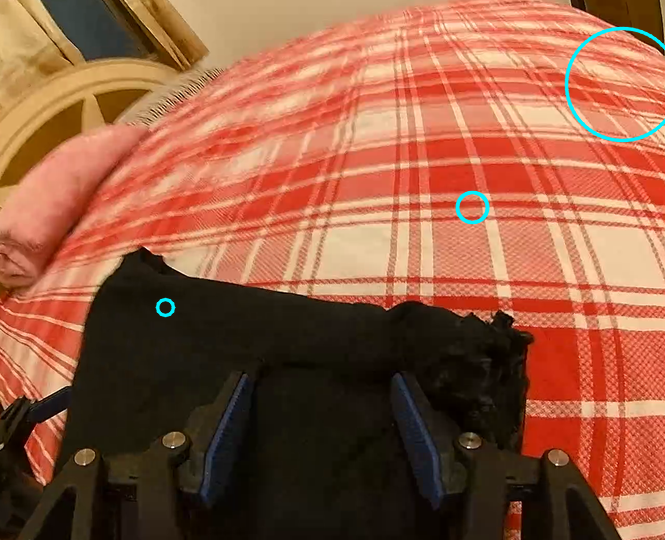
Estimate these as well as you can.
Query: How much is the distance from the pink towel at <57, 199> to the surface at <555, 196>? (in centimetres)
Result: Approximately 91.4 cm
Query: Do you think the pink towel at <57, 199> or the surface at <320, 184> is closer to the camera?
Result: The surface at <320, 184>
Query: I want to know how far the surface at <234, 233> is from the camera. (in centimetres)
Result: Approximately 26.8 cm
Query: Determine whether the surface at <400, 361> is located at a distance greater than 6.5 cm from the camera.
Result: Yep
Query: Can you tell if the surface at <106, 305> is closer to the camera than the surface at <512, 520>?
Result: Nope
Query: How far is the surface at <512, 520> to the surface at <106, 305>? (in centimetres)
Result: Approximately 29.6 cm
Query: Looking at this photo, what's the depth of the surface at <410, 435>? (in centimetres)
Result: Approximately 8.8 cm
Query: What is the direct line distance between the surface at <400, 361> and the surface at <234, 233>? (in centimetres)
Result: Approximately 19.6 cm
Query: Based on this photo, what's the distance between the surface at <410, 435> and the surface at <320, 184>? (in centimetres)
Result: Approximately 21.2 cm
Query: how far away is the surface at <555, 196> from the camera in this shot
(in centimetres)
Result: Approximately 16.1 cm
